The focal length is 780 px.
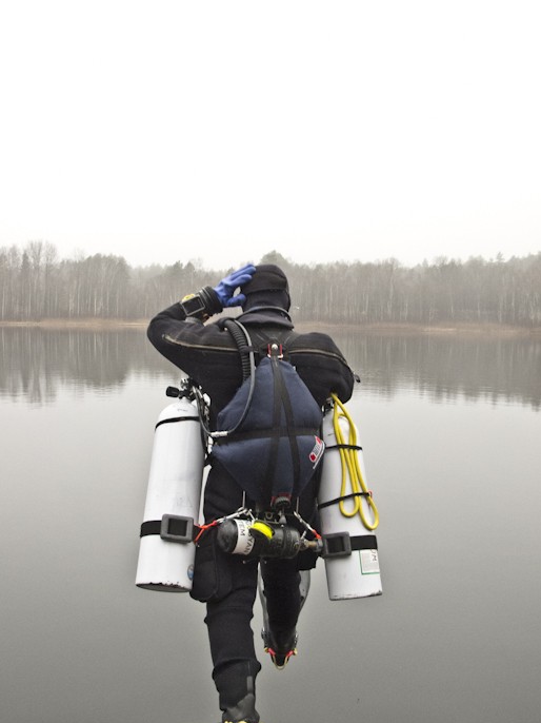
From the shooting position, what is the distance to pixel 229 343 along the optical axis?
11.1 ft

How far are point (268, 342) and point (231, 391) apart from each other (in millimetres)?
274

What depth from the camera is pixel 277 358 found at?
3.34 metres

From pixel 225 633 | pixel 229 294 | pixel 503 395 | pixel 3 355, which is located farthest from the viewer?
pixel 3 355

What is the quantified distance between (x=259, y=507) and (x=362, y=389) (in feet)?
49.8

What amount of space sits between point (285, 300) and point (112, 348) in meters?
36.2

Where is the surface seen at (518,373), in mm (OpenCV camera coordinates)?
(8000, 393, 25363)

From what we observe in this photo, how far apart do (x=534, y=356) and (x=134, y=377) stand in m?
22.7

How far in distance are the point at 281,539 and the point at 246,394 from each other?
1.98 feet

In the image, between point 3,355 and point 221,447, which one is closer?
point 221,447

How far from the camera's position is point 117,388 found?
59.0 feet

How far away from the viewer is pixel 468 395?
57.9ft

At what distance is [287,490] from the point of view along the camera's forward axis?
3.21m

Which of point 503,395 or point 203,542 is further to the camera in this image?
point 503,395

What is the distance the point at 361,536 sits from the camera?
11.3 ft

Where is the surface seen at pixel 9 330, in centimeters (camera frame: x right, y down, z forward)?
(-2362, -281, 7041)

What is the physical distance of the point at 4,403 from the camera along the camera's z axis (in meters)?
15.1

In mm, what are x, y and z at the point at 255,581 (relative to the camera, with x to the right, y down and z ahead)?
(-64, 920, 3273)

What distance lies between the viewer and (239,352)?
11.1 ft

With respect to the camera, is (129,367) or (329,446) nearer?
(329,446)

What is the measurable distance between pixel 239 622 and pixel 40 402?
12.9 metres

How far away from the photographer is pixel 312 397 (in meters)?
3.33

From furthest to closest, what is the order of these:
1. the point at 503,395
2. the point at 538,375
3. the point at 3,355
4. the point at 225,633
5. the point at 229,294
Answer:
1. the point at 3,355
2. the point at 538,375
3. the point at 503,395
4. the point at 229,294
5. the point at 225,633
